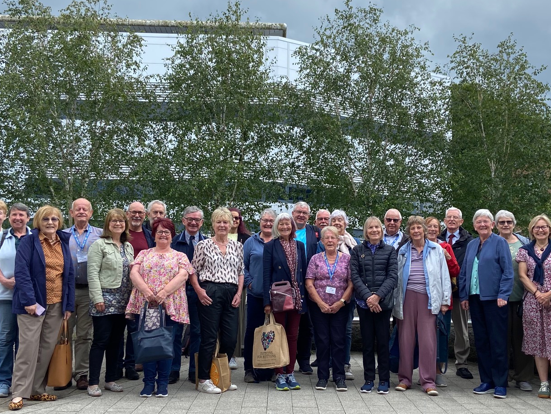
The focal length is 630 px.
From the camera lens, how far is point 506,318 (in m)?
7.14

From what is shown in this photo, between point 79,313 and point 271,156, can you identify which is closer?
point 79,313

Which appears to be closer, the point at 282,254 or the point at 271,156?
the point at 282,254

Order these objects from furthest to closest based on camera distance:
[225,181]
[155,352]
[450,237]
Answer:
[225,181] → [450,237] → [155,352]

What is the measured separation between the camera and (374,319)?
7163 millimetres

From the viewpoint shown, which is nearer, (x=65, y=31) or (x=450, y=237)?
(x=450, y=237)

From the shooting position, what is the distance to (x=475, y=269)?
7513 mm

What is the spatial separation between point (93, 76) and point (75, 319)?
13930mm

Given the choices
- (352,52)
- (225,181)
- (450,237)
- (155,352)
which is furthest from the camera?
(352,52)

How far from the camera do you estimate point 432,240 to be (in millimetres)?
7715

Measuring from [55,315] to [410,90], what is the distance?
1793 cm

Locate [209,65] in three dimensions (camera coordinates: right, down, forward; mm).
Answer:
(-2152, -4634, 21209)

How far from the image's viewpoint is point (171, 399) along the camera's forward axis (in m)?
6.55

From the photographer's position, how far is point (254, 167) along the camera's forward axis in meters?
20.4

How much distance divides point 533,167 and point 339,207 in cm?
844

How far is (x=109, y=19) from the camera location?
70.2 feet

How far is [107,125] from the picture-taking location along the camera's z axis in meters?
20.2

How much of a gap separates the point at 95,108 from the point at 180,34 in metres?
5.37

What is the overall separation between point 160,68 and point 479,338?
90.0 ft

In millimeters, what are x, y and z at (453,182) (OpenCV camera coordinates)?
(6044, -833, 21289)

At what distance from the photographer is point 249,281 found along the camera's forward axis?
800 centimetres

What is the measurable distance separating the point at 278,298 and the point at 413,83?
16.7m

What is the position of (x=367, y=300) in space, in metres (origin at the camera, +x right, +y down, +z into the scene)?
(1.02, 1.03, 6.94)
